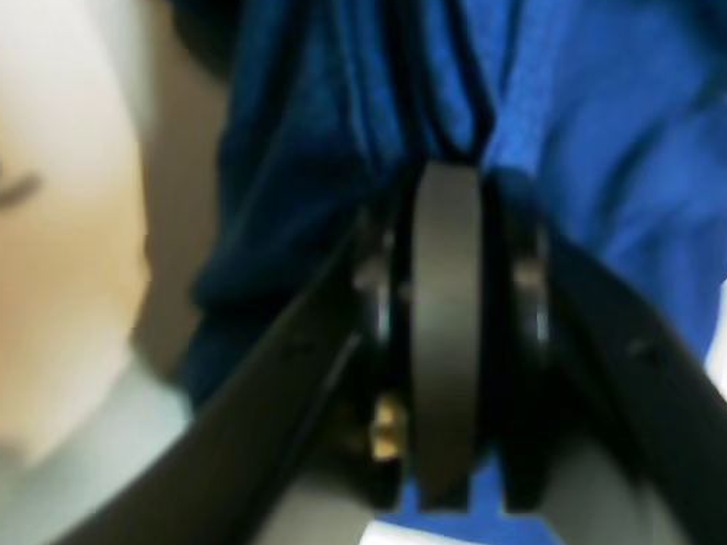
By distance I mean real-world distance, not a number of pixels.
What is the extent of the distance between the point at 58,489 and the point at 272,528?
0.621 ft

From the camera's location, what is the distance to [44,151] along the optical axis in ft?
0.762

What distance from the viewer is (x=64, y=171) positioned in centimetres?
23.3

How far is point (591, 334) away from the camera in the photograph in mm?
83

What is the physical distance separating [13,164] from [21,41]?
0.109ft

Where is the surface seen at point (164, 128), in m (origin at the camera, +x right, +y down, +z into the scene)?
(-0.055, -0.041, 0.236)

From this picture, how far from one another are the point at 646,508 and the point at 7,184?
0.210 meters

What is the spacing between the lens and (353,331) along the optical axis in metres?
0.088

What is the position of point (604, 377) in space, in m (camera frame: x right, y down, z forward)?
(0.024, 0.011, 0.077)

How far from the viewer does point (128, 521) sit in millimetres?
65

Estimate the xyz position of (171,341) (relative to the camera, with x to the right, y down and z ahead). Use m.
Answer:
(-0.054, 0.020, 0.239)

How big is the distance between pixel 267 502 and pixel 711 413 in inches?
1.60

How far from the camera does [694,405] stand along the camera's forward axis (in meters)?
0.072

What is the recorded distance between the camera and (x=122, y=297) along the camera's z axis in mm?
238

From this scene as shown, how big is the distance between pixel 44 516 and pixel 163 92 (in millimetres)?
124

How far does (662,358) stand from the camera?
0.258 feet

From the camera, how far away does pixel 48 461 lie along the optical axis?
0.767ft
